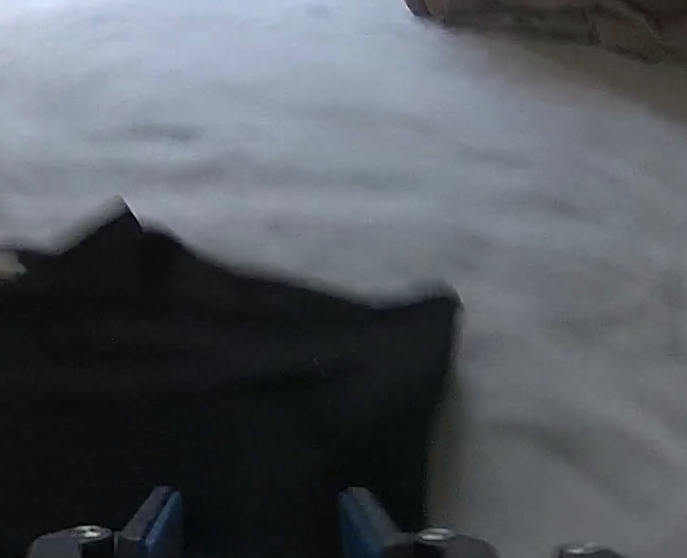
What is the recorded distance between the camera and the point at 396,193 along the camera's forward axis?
1.171ft

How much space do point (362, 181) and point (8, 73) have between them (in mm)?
484

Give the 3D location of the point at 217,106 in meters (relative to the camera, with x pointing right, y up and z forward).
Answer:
(-0.093, 0.133, 0.501)

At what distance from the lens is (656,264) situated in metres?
0.303

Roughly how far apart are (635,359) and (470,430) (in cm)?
8.3

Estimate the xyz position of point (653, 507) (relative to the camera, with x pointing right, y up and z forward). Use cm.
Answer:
(9.3, -6.4, 17.6)

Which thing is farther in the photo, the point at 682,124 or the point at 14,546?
the point at 682,124

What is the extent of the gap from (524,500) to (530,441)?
0.025 meters

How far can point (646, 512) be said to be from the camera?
0.571ft

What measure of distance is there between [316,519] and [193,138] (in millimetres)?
341

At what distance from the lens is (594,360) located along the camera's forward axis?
0.237 metres

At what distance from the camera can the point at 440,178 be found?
379 millimetres

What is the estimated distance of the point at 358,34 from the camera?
76.1 centimetres

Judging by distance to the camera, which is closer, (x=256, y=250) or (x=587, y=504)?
(x=587, y=504)

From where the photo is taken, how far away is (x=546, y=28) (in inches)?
30.69

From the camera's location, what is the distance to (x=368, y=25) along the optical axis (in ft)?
2.720

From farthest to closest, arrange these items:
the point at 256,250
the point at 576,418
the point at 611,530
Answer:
the point at 256,250
the point at 576,418
the point at 611,530

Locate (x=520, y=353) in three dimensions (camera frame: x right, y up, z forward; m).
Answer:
(0.065, -0.026, 0.239)

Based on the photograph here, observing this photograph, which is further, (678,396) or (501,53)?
(501,53)

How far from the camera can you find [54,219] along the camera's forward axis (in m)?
0.326

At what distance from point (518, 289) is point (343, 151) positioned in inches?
6.87

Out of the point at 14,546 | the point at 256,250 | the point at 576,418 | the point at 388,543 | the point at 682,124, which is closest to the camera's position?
the point at 388,543

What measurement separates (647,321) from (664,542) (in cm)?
11.8
